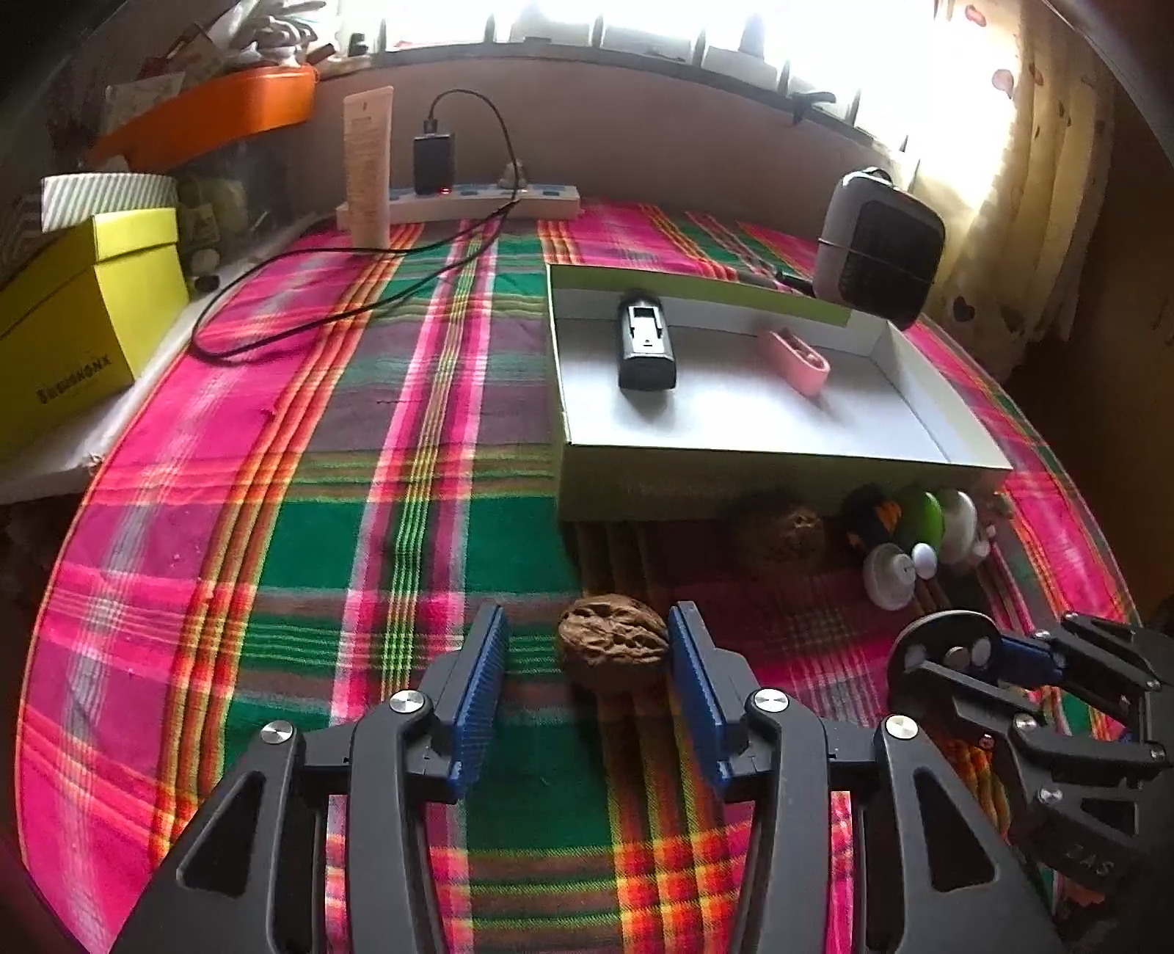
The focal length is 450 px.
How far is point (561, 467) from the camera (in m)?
0.133
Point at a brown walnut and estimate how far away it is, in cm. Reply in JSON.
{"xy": [613, 641], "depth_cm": 10.8}
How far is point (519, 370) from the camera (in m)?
0.209
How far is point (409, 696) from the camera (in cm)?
7.9
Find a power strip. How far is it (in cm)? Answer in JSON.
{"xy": [467, 200], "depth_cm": 36.3}
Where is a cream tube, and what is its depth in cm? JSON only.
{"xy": [368, 187], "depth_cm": 26.4}
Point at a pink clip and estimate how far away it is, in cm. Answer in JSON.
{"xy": [805, 369], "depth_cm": 21.9}
